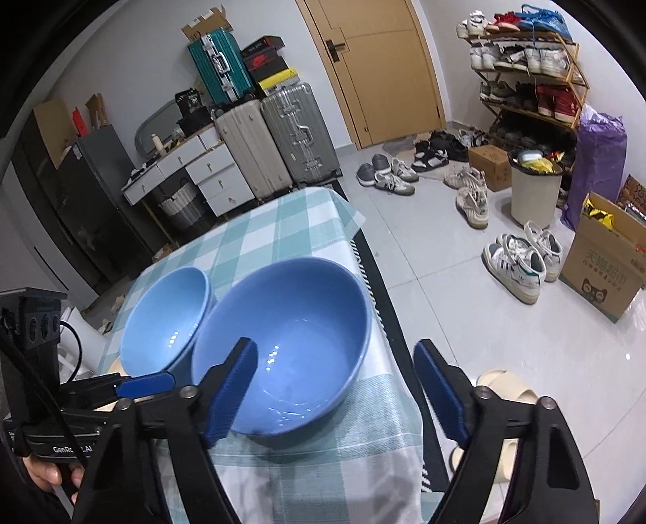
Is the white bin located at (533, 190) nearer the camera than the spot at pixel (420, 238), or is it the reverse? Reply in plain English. The nearer to the camera, of the white bin located at (533, 190) and the spot at pixel (420, 238), is the white bin located at (533, 190).
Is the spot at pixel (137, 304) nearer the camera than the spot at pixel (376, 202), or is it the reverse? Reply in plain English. The nearer to the camera, of the spot at pixel (137, 304) and the spot at pixel (376, 202), is the spot at pixel (137, 304).
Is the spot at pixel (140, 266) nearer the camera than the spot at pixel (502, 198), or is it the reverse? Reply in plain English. The nearer to the camera, of the spot at pixel (140, 266) and the spot at pixel (502, 198), is the spot at pixel (502, 198).
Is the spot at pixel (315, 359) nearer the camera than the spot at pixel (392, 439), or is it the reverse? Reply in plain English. The nearer to the camera, of the spot at pixel (315, 359) and the spot at pixel (392, 439), is the spot at pixel (392, 439).
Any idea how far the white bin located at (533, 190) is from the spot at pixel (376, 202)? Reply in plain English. A straight line from the white bin located at (533, 190) to the spot at pixel (376, 202) would be 35.4 inches long.
